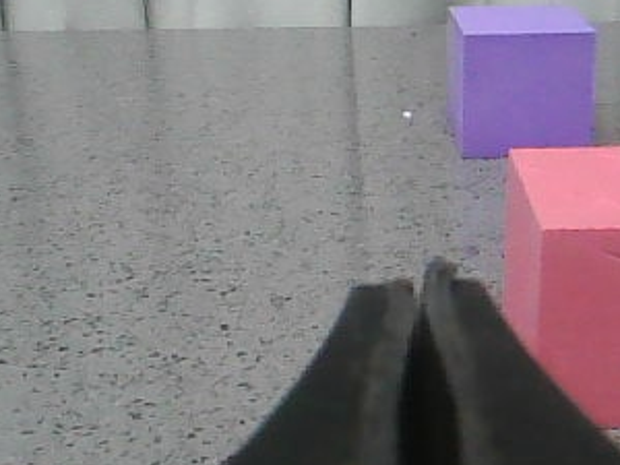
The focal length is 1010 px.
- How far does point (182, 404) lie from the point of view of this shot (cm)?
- 30.5 cm from the camera.
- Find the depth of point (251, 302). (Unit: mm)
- Roughly 356 mm from the viewpoint.
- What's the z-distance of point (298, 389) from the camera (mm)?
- 94 mm.
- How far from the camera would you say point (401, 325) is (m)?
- 0.108 m or so.
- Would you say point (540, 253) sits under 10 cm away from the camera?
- No
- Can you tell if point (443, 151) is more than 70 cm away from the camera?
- No
